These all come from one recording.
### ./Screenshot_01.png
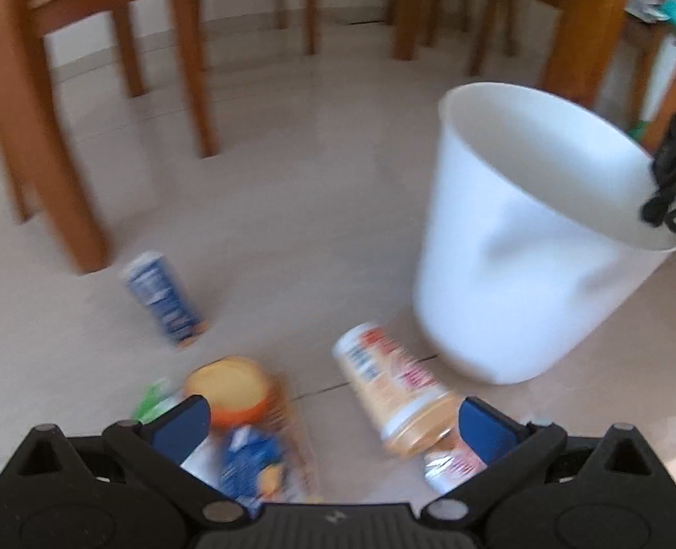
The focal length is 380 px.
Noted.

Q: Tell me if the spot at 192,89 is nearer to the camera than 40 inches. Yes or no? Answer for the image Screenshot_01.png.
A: yes
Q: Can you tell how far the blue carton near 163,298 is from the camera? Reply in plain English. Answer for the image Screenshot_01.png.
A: 14.5 inches from the camera.
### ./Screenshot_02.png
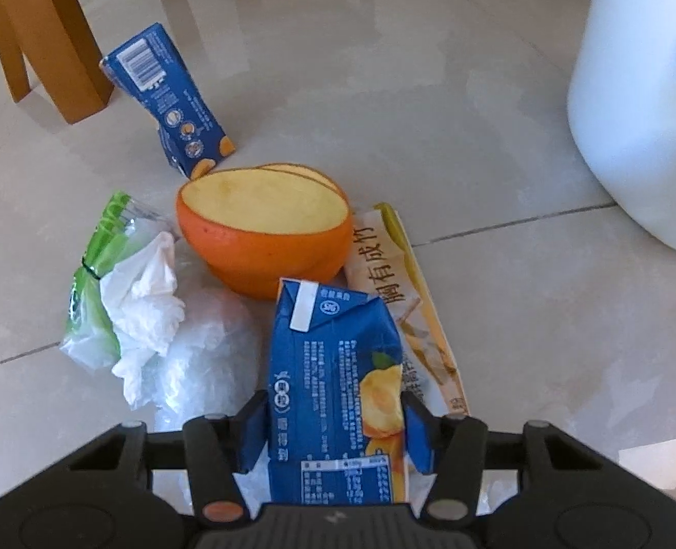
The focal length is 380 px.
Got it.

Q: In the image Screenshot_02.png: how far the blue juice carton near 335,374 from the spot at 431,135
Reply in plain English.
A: Close to 7.7 inches.
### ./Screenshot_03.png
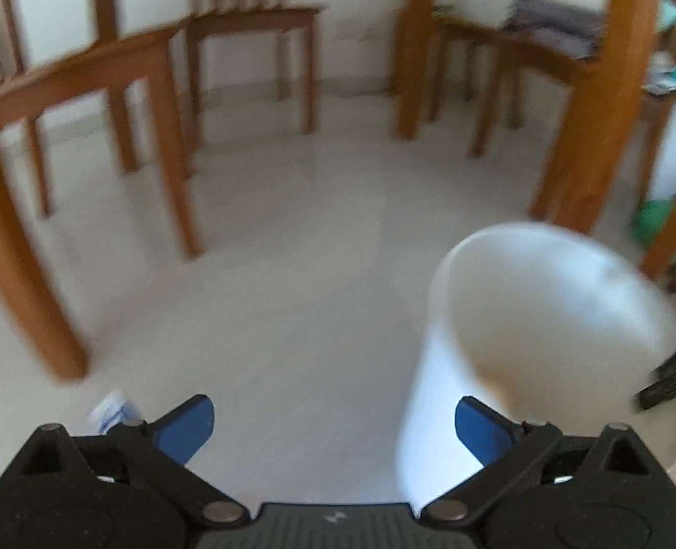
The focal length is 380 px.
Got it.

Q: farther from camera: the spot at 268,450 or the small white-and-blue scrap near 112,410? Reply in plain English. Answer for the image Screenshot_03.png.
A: The spot at 268,450.
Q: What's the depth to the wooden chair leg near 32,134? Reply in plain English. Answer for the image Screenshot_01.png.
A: 11.7 inches from the camera.
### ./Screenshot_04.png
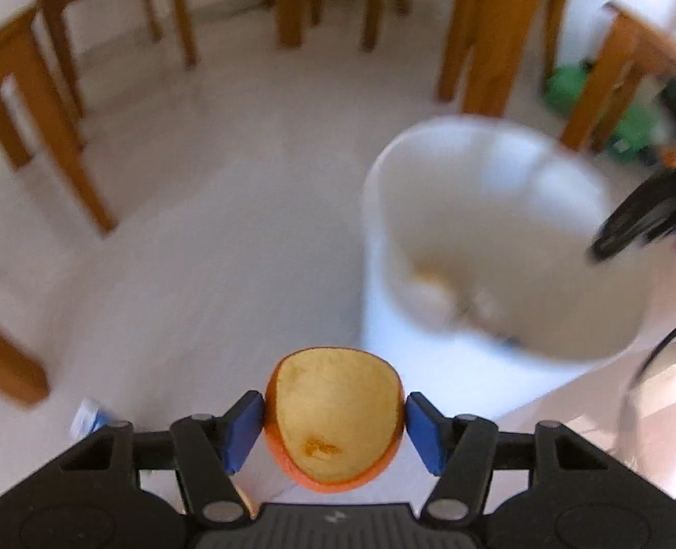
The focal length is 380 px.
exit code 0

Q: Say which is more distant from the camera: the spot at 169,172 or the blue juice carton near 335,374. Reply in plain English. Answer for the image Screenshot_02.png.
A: The spot at 169,172 is farther.
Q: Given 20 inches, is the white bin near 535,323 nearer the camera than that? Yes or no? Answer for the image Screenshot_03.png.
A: yes
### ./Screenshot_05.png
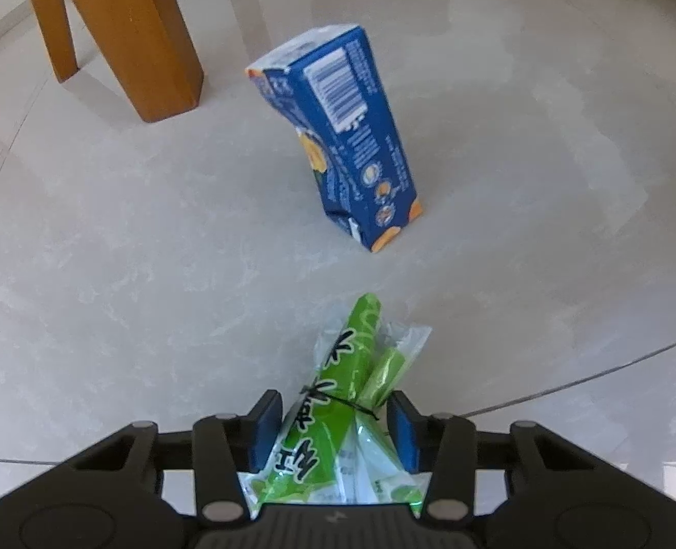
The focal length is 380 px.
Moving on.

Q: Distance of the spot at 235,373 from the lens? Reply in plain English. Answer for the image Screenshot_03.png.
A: 19.4 inches from the camera.
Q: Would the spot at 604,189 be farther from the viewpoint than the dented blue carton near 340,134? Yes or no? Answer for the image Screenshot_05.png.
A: yes
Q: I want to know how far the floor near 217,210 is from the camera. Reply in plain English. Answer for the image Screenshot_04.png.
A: It's roughly 23.8 inches from the lens.
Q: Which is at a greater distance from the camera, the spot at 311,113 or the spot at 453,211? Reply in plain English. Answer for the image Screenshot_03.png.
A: The more distant is the spot at 311,113.
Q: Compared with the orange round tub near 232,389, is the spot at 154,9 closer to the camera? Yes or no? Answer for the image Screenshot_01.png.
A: no
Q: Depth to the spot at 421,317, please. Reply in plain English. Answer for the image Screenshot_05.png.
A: I'd say 7.1 inches.
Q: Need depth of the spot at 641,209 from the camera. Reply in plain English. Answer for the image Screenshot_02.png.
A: That's 8.0 inches.
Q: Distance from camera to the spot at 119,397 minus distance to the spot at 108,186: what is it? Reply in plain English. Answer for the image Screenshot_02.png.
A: About -3.2 inches.
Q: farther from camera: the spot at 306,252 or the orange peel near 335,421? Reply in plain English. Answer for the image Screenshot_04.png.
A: The spot at 306,252 is the more distant one.
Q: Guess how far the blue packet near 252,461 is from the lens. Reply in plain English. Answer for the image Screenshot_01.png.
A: Roughly 11.6 inches from the viewpoint.
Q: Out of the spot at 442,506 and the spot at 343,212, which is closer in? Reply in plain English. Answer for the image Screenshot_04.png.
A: Looks like the spot at 442,506.
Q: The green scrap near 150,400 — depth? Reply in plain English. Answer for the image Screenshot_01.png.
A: 11.9 inches, roughly.
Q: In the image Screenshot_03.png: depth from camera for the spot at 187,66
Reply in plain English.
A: It's 33.7 inches away.
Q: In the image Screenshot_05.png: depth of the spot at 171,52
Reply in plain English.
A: Depth: 9.2 inches.
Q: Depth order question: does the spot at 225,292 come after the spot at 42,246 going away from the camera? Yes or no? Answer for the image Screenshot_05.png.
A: no
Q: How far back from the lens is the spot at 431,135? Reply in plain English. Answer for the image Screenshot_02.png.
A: About 10.2 inches.
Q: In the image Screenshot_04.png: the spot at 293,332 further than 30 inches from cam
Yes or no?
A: no
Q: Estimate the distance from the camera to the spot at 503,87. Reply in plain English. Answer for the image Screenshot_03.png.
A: Roughly 34.2 inches from the viewpoint.
